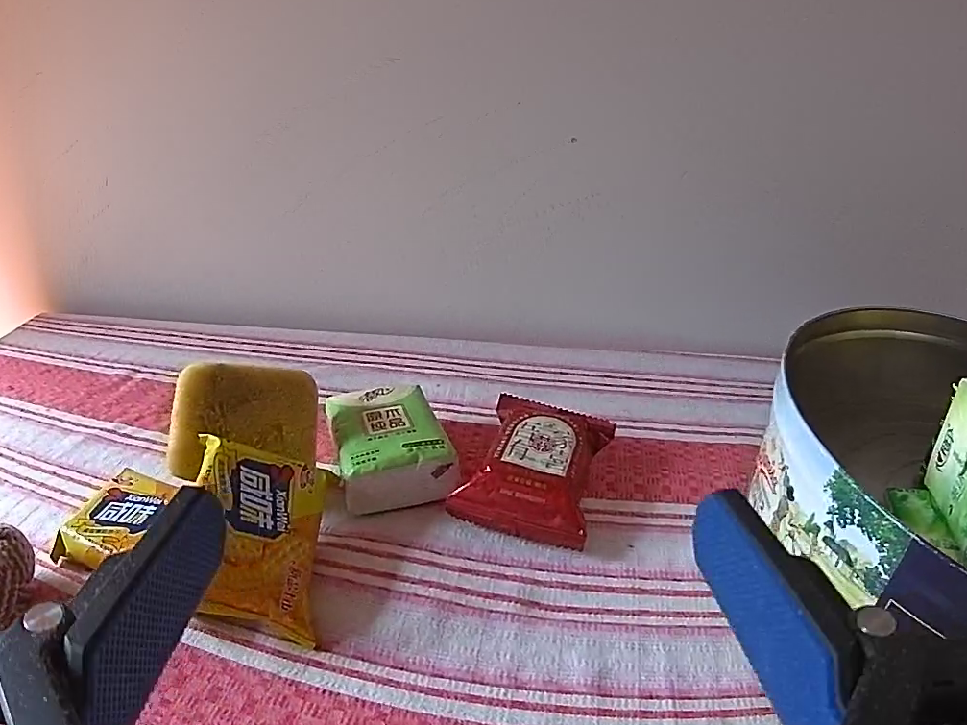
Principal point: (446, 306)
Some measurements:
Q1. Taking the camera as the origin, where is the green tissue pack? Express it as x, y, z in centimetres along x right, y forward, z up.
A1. (-2.6, 24.3, -5.2)

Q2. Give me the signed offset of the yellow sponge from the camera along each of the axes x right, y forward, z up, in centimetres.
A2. (-8.8, 23.9, -3.6)

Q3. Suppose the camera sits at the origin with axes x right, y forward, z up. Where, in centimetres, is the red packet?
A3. (3.3, 23.4, -5.9)

